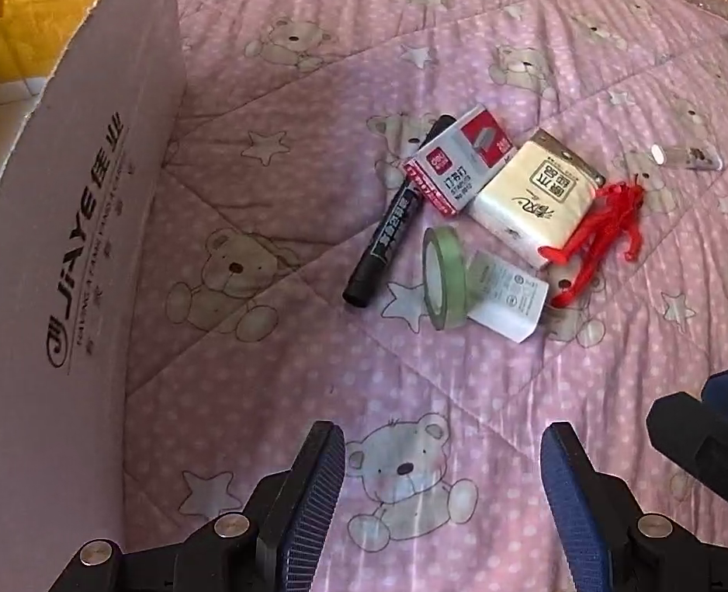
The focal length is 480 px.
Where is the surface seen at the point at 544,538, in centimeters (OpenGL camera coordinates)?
(8.3, -11.6, -19.6)

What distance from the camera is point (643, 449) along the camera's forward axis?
0.219 m

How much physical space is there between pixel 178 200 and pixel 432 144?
0.463ft

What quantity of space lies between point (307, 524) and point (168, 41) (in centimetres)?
24.8

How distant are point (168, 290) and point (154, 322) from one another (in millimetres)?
18

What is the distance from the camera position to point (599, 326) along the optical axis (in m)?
0.243

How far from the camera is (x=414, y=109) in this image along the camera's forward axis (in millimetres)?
289

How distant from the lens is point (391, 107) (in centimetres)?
28.6

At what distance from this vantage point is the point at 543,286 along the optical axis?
0.229 metres

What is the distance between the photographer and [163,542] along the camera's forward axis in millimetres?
181

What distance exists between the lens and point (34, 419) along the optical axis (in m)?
0.119

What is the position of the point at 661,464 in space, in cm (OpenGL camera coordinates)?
(16.2, -9.4, -21.6)

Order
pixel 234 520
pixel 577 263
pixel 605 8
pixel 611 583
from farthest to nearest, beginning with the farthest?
pixel 605 8 → pixel 577 263 → pixel 234 520 → pixel 611 583

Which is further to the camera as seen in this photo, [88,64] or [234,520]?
[88,64]

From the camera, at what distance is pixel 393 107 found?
286mm

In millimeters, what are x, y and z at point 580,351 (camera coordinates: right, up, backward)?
(115, -30, -236)

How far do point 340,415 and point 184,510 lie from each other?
3.35 inches

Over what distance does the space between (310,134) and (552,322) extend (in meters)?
0.175

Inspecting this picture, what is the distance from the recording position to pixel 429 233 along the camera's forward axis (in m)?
0.220

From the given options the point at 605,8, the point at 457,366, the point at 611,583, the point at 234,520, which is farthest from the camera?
the point at 605,8

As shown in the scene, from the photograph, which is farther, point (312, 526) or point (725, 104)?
point (725, 104)

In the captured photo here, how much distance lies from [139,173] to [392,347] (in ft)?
0.499

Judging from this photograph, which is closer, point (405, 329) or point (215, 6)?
point (405, 329)
